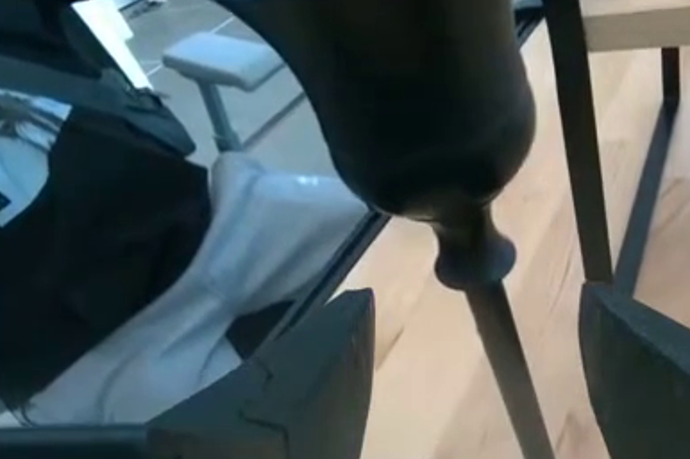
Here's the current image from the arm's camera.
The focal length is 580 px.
my fingertips and the cup seen at <399, 63>: how far apart? No need to be exact.
2 inches
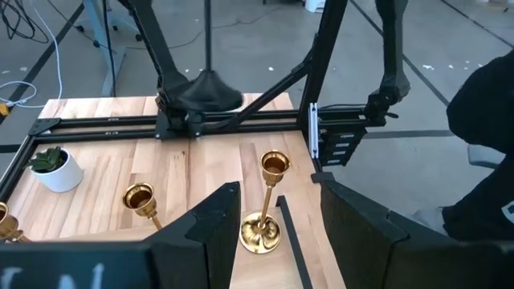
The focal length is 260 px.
my fingertips and the gold holder seen at <263, 229>: how far apart? No need to be exact.
13 inches
